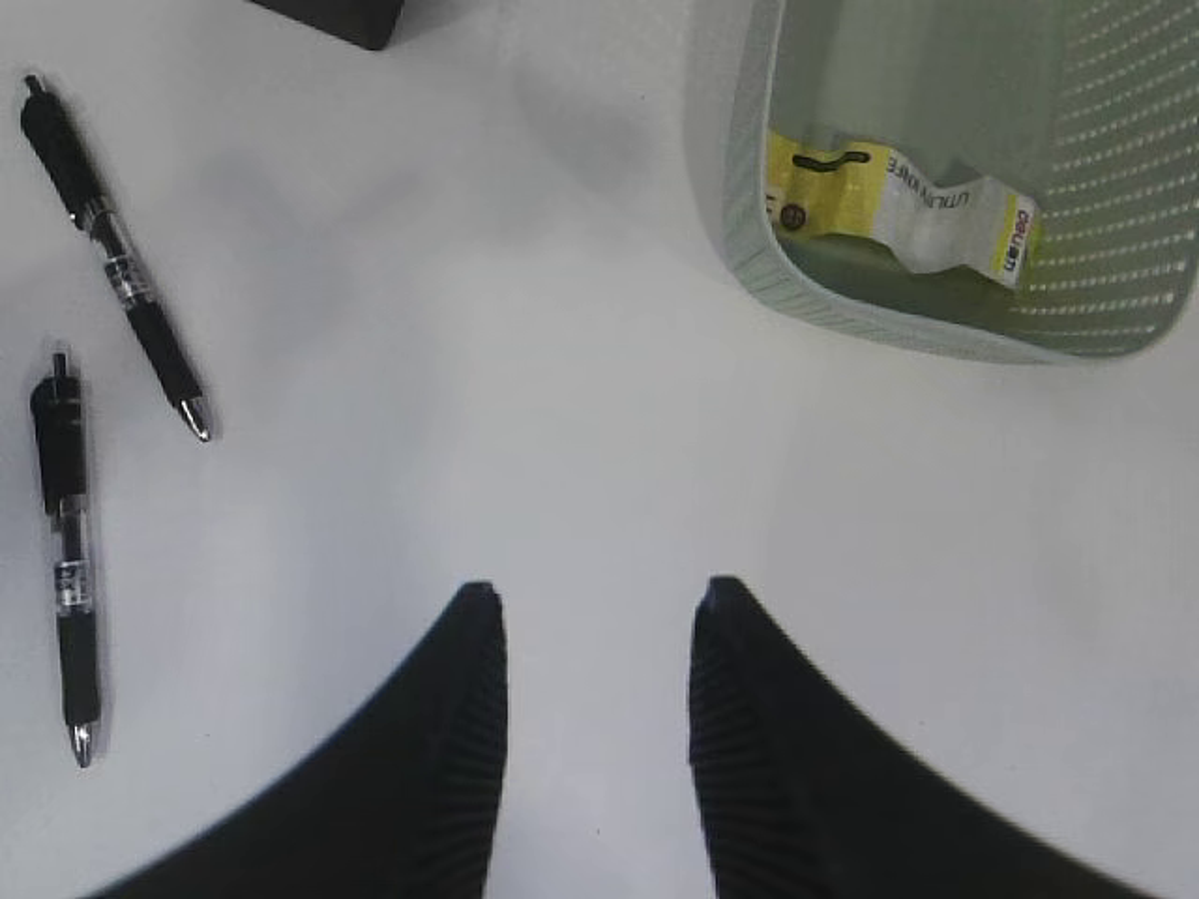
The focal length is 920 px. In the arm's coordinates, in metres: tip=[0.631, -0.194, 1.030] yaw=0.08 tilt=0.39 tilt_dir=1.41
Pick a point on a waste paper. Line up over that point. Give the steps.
Waste paper: at (900, 197)
Going straight down, the gripper lands at: (521, 449)
Offset right in the image ≈ 0.147 m
Offset up in the image ≈ 0.098 m
Image right, in the arm's axes = (cos(yaw), sin(yaw)) = (cos(0.08), sin(0.08)) = (0.997, 0.080)
Image up, in the arm's axes = (-sin(yaw), cos(yaw)) = (-0.080, 0.997)
Move = offset right × image right + offset up × image up = 0.147 × (0.997, 0.080) + 0.098 × (-0.080, 0.997) = (0.139, 0.109) m
Target = tip + move = (0.631, -0.194) + (0.139, 0.109) = (0.770, -0.085) m
Distance to move = √(0.139² + 0.109²) = 0.177 m
Lined up before moving (within 0.02 m)? 0.177 ≥ 0.02, so no
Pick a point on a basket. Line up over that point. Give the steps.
Basket: at (750, 225)
Going straight down, the gripper lands at: (521, 449)
Offset right in the image ≈ 0.072 m
Offset up in the image ≈ 0.077 m
Image right, in the arm's axes = (cos(yaw), sin(yaw)) = (cos(0.08), sin(0.08)) = (0.997, 0.080)
Image up, in the arm's axes = (-sin(yaw), cos(yaw)) = (-0.080, 0.997)
Move = offset right × image right + offset up × image up = 0.072 × (0.997, 0.080) + 0.077 × (-0.080, 0.997) = (0.066, 0.083) m
Target = tip + move = (0.631, -0.194) + (0.066, 0.083) = (0.697, -0.111) m
Distance to move = √(0.066² + 0.083²) = 0.106 m
Lined up before moving (within 0.02 m)? 0.106 ≥ 0.02, so no
